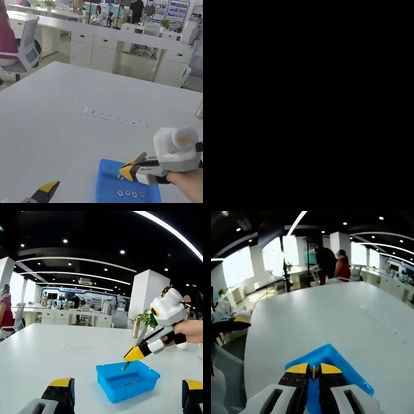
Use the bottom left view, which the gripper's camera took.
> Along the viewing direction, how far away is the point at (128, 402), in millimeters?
194 millimeters
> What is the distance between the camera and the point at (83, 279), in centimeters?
522.1 centimeters
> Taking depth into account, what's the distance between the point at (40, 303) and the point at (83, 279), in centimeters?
240.1 centimeters
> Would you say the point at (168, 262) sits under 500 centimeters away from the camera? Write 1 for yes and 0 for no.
1
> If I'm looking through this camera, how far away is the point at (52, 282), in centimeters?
552.5 centimeters
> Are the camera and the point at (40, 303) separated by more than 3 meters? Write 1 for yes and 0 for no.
1
